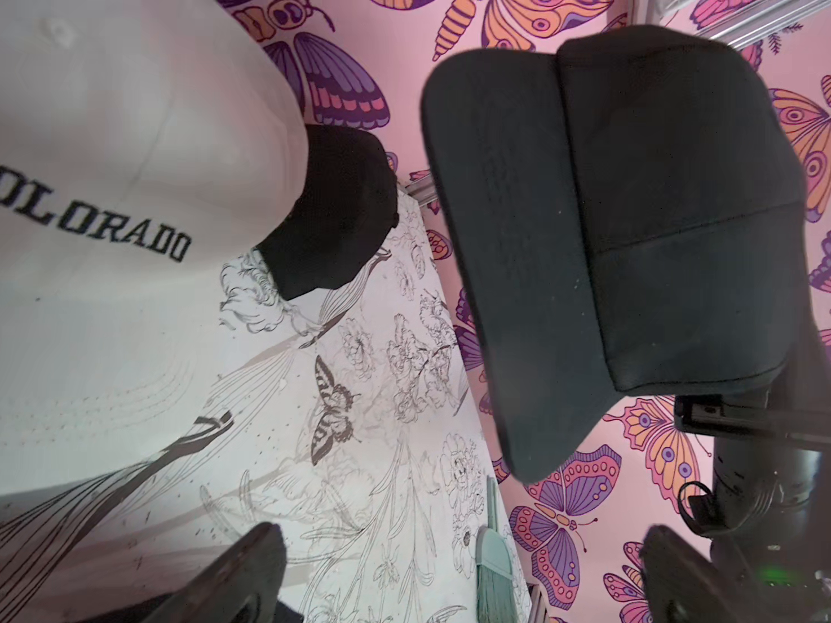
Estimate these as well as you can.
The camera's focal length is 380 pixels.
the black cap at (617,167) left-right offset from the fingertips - 6.1 cm right
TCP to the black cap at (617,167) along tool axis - 10.3 cm
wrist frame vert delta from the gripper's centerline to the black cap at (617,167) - 7.4 cm up
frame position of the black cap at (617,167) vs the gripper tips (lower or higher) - higher
